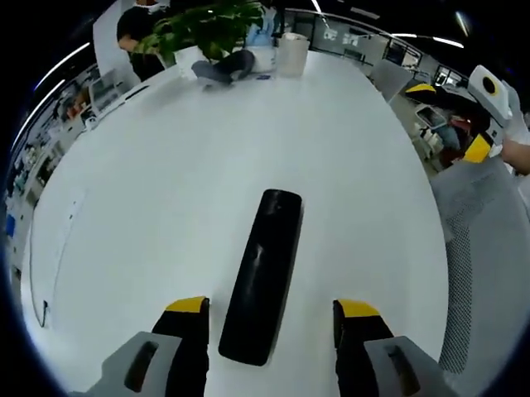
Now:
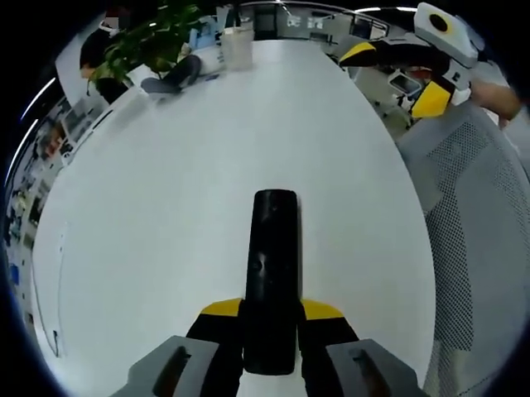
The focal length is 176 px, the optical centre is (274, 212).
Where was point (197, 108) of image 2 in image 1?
[252, 104]
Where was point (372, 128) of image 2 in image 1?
[411, 161]
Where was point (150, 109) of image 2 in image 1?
[193, 93]
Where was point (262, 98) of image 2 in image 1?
[318, 111]
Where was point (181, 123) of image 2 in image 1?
[236, 115]
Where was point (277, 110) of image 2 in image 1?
[333, 126]
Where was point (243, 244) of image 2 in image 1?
[311, 248]
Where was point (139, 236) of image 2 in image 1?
[185, 221]
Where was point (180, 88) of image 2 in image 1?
[231, 80]
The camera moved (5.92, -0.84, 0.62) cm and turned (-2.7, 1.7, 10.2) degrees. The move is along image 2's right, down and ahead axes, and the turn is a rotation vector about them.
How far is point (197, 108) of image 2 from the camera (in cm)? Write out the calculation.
Same point in image 1: (252, 104)
Lens distortion: too large to triangulate
Depth by eye ≈ 26.3 cm
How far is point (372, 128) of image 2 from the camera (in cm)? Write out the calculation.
Same point in image 1: (411, 161)
Lens distortion: too large to triangulate
Depth by eye ≈ 22.5 cm
